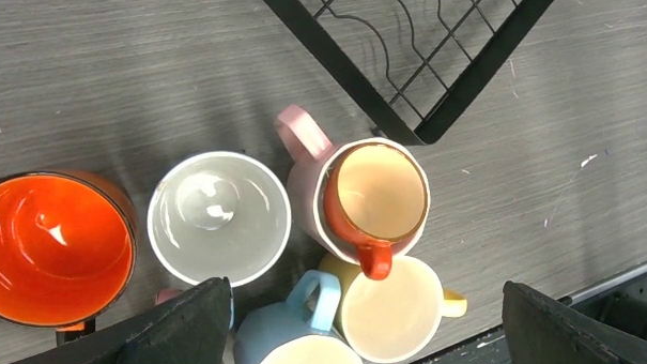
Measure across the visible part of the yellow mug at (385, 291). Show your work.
Actual span ≈ 7.6 cm
Edges: (338, 331), (421, 262)
Span in the image = √((421 - 338)² + (331 - 262)²) = 108 px
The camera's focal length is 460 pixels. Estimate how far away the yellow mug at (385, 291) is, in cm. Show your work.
Distance from the camera = focal length · actual span / span in the image = 460 · 7.6 / 108 = 32.4 cm
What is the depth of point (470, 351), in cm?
50.1
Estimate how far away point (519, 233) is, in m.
0.501
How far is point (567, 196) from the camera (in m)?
0.521
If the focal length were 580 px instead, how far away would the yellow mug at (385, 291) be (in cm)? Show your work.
Distance from the camera = focal length · actual span / span in the image = 580 · 7.6 / 108 = 40.8 cm
